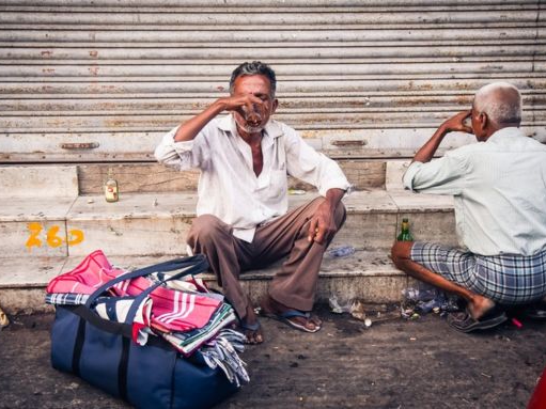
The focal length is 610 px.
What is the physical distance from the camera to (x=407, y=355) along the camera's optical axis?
3.72 m

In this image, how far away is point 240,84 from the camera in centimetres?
391

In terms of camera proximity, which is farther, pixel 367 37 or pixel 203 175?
pixel 367 37

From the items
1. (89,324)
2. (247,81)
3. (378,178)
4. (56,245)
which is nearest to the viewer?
(89,324)

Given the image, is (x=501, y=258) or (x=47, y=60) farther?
(x=47, y=60)

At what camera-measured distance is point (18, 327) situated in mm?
4052

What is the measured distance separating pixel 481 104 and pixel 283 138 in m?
1.30

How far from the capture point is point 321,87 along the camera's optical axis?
5425mm

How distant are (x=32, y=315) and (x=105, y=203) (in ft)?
3.71

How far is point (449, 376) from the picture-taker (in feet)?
11.4

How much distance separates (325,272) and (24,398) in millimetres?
2063

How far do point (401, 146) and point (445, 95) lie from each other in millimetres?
599

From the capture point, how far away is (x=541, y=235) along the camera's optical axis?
372 centimetres

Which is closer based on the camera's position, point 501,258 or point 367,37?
point 501,258

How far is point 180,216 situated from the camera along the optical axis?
461cm

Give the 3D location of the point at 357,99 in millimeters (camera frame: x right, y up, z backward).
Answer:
(754, 936, -5473)

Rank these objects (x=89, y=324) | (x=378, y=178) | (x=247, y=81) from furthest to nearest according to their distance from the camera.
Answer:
(x=378, y=178)
(x=247, y=81)
(x=89, y=324)

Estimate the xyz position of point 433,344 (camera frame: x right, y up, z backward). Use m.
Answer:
(1.00, -0.88, -3.84)

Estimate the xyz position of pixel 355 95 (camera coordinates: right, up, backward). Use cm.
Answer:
(73, 97, -547)

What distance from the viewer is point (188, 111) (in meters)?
5.35

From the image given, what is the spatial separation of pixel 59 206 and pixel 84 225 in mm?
432

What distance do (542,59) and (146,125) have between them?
3.56m

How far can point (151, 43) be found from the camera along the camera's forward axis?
522cm
